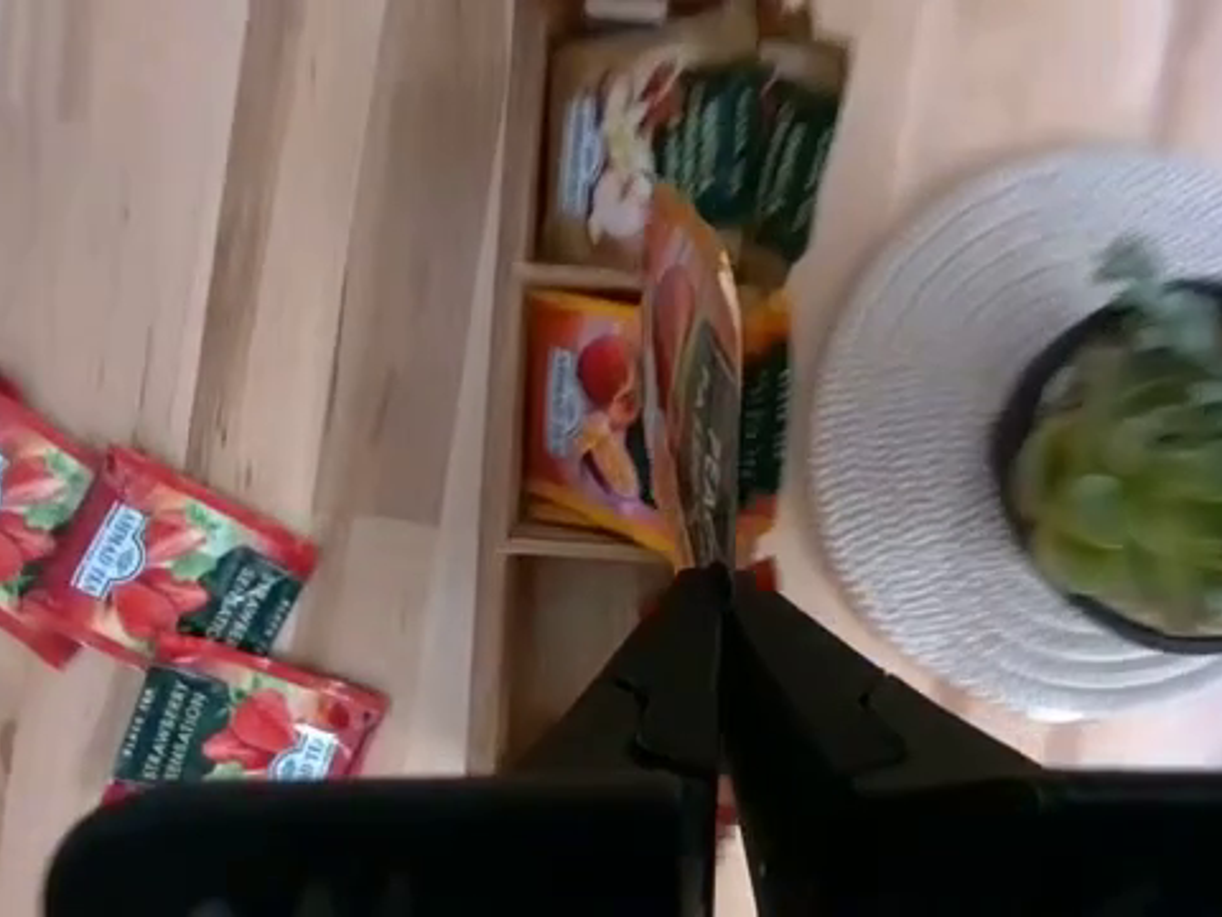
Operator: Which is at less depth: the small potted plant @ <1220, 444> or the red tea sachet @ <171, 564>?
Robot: small potted plant
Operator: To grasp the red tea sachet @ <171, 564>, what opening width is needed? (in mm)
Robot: 74
